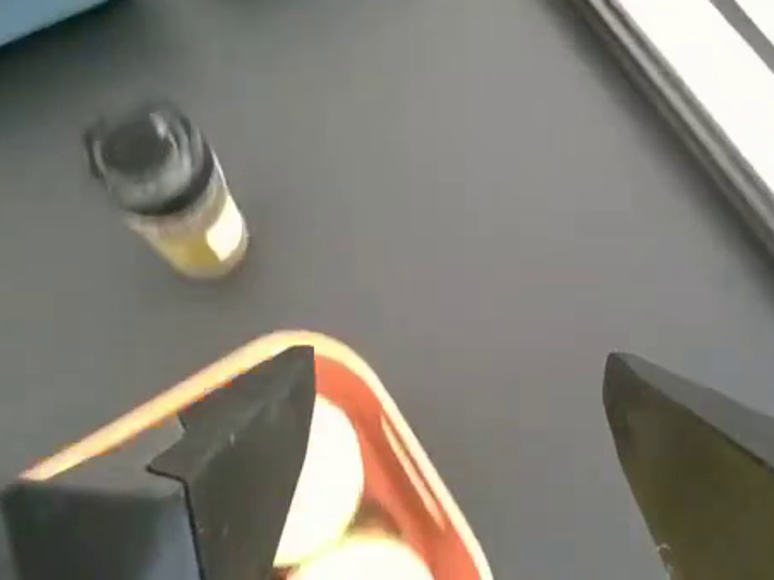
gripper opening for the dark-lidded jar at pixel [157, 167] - 0.040 m
